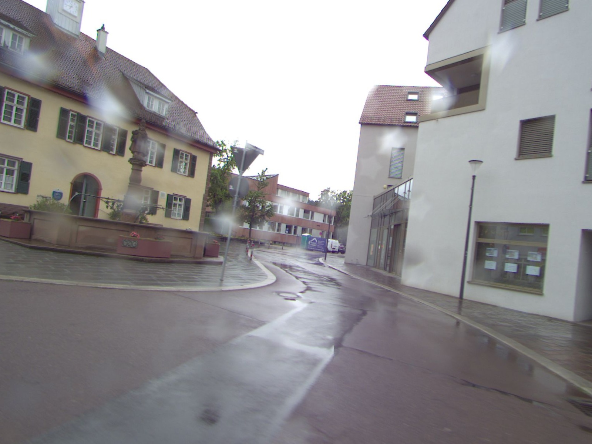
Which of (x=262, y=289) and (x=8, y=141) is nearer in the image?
(x=262, y=289)

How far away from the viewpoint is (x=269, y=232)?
61.9 metres

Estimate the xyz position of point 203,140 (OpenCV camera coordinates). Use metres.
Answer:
(-6.83, -5.82, 27.74)

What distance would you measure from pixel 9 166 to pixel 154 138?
26.6 ft

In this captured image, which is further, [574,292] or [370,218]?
[370,218]

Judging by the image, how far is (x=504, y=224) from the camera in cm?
1311

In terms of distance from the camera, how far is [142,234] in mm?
11628

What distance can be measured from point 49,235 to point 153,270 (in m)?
4.37

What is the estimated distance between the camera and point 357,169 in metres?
29.1

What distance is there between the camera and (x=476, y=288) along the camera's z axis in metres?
13.4

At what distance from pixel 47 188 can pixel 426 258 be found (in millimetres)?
19144

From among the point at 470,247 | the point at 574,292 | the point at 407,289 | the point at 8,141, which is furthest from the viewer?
the point at 8,141

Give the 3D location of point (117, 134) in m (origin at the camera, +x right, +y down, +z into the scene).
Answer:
(-10.62, -5.05, 22.52)

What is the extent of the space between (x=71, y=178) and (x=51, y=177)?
93 centimetres

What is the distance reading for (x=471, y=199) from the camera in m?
14.0

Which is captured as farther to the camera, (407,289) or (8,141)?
(8,141)

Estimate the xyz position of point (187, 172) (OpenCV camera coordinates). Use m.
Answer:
(-7.82, -3.41, 26.89)

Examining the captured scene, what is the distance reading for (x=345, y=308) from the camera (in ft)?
92.8

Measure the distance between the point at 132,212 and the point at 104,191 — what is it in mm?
9519

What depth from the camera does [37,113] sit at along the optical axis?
1899 centimetres

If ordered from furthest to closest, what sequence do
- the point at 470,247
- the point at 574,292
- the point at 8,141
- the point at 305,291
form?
1. the point at 8,141
2. the point at 470,247
3. the point at 574,292
4. the point at 305,291

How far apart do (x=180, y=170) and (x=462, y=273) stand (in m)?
23.8

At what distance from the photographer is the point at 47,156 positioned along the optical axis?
64.1 feet
